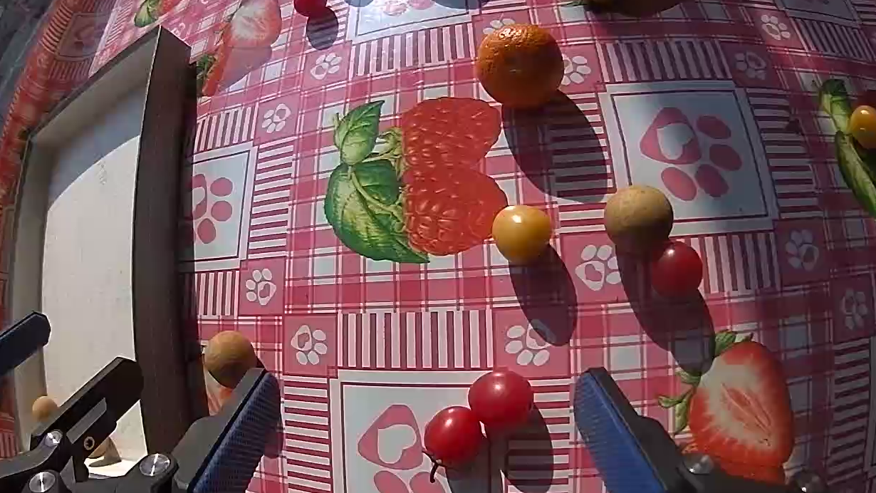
[request] Which item is narrower across in real life, the red tomato at <676, 268> or the tangerine?
[reply] red tomato
[request] For moving the longan to the tangerine, state the direction in the image: up or down.
[reply] up
[request] Relative to the red tomato at <676, 268>, which way is the yellow tomato at <522, 234> in the photo: right or left?
[reply] left
[request] Pretend the robot grabs the red tomato at <676, 268> and brings it to the tangerine. Does the gripper carry it left or right in the frame?
[reply] left
[request] Image-space vertical direction needed to move the red tomato at <676, 268> onto the tangerine: up or down?
[reply] up
[request] Which way, up or down in the image, would the tangerine have to slide to end up at the yellow tomato at <522, 234>?
[reply] down
[request] Does the yellow tomato at <522, 234> measure more than 4 centimetres in width? True or false?
[reply] false
